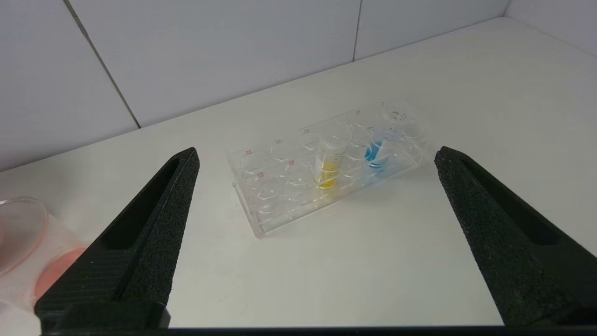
Looking through the camera, point (138, 205) is about 8.4 cm away.
Between point (447, 284) and point (305, 306), the distance is 15.3 cm.
Of point (305, 306) and point (169, 30), the one farther from the camera is point (169, 30).
The distance of point (243, 250) from point (169, 30) is about 30.2 cm.
The camera is separated from point (243, 250) by 35.0 cm.
From the viewpoint of this photo, point (456, 225) is 36.4 cm away.
Point (447, 284) is at a depth of 32.0 cm.
The z-distance from the camera to point (230, 257) is 34.5 cm.
